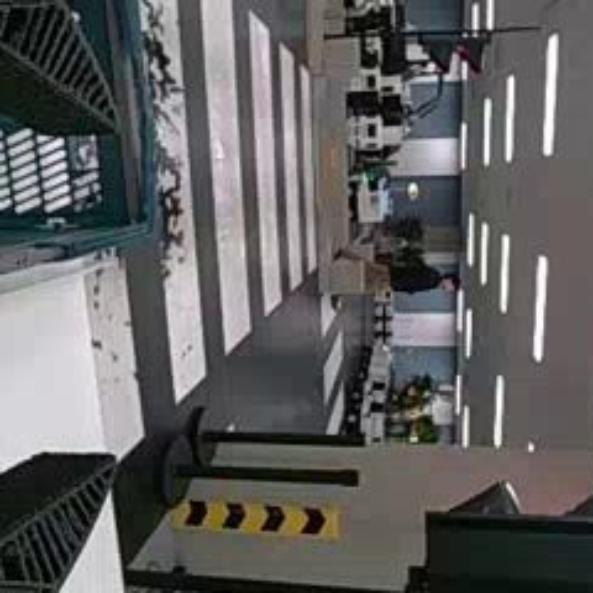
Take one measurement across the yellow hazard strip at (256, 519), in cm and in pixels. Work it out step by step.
Physical size ≈ 76.6 cm
Opposite edges: (174, 515), (336, 524)
Size in the image = sqrt((336 - 174)^2 + (524 - 515)^2) = 162 px
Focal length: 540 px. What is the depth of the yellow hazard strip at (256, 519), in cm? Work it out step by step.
Depth = focal length * physical size / size in the image = 540 * 76.6 / 162 = 255.3 cm
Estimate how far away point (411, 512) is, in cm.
246.2
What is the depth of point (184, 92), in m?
2.637
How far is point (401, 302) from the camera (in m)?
12.737
